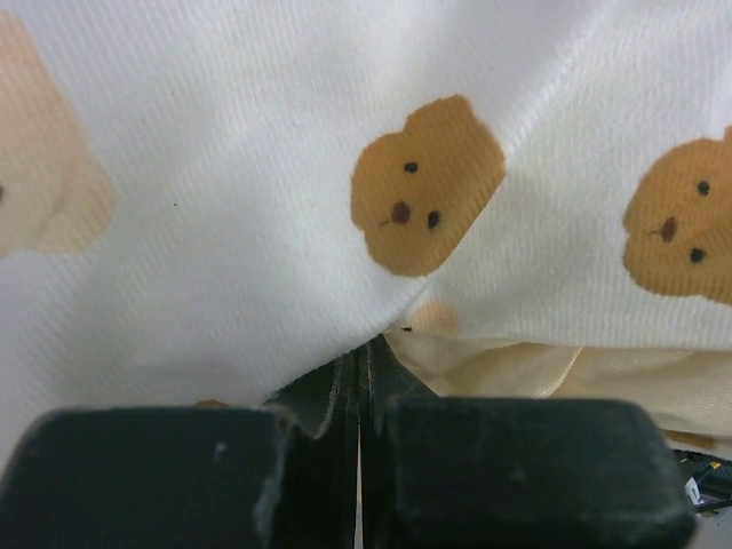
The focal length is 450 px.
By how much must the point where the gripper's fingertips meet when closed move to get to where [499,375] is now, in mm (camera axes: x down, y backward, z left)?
(16, -6, -49)

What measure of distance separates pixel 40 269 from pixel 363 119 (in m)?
0.087

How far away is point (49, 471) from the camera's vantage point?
0.031m

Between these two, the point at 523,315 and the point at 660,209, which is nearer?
the point at 660,209

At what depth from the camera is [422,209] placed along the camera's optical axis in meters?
0.121

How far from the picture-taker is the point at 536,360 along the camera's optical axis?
0.502 feet

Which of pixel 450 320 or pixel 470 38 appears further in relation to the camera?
pixel 450 320

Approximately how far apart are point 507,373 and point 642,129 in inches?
3.35

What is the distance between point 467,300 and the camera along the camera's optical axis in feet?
0.448

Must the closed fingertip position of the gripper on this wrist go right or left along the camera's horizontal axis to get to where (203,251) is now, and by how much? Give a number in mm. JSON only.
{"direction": "left", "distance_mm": 39}

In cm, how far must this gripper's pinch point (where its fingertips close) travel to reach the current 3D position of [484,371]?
4.7

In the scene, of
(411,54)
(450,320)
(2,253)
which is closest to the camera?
(2,253)

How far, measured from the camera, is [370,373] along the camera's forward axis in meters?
0.098

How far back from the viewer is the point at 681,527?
2.9 cm

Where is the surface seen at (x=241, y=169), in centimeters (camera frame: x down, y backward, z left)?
(-2.7, -11.5, 3.2)

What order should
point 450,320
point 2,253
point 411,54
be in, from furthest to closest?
1. point 450,320
2. point 411,54
3. point 2,253

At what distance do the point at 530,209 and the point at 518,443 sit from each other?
0.099 m

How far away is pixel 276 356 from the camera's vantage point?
119 millimetres

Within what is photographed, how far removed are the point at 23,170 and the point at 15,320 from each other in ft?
0.114

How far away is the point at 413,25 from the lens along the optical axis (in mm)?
119

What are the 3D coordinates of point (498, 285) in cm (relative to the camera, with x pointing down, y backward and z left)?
(0.2, -13.3, -3.9)

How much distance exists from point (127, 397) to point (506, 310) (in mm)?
110

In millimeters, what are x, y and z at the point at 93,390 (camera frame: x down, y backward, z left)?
(30, -116, 71)

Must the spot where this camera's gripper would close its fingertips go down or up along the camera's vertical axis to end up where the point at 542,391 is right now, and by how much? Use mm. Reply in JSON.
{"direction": "down", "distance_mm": 21}

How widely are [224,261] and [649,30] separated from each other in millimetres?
120

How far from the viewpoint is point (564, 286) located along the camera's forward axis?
0.129m

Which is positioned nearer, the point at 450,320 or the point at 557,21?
the point at 557,21
